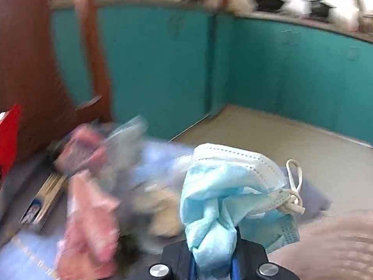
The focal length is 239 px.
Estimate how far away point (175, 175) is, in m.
0.326
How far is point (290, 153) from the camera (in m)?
1.380
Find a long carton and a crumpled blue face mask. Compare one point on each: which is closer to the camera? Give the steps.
Long carton: pixel (45, 200), depth ≈ 29.2 cm
Crumpled blue face mask: pixel (219, 200), depth ≈ 10.7 cm
Depths: 10.7 < 29.2
Answer: crumpled blue face mask
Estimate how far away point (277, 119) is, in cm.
176.6
